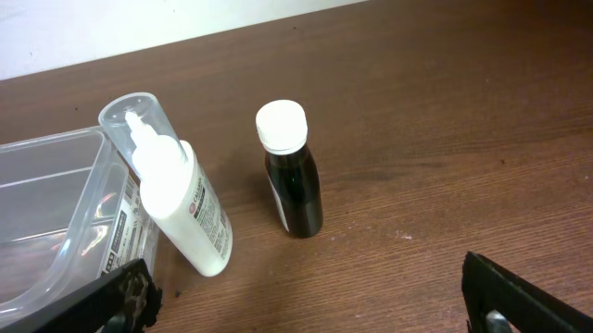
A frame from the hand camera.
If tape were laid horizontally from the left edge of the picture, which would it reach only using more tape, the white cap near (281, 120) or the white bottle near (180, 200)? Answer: the white cap
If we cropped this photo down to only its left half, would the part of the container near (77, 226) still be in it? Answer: yes
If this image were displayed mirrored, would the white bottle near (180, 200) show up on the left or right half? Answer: right
